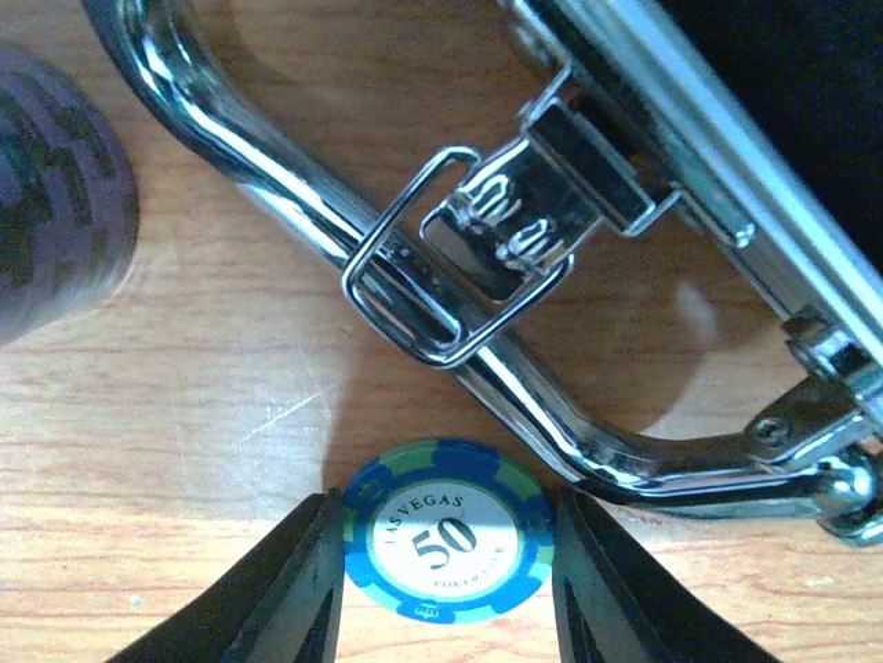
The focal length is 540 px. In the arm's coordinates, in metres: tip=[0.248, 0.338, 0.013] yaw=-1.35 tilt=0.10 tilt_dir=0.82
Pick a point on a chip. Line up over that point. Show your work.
Chip: at (449, 525)
Going straight down, the gripper lands at: (448, 522)
Offset right in the picture ≈ -0.001 m
Offset up in the picture ≈ 0.002 m
Picture right, in the arm's axes = (cos(yaw), sin(yaw)) = (cos(-1.35), sin(-1.35)) = (0.219, -0.976)
Picture up, in the arm's axes = (-sin(yaw), cos(yaw)) = (0.976, 0.219)
Move = offset right × picture right + offset up × picture up = -0.001 × (0.219, -0.976) + 0.002 × (0.976, 0.219) = (0.002, 0.001) m
Target = tip + move = (0.248, 0.338) + (0.002, 0.001) = (0.250, 0.339) m
Length of the move = √(0.002² + 0.001²) = 0.002 m
Lined up to begin with (within 0.02 m)? 0.002 < 0.02, so yes
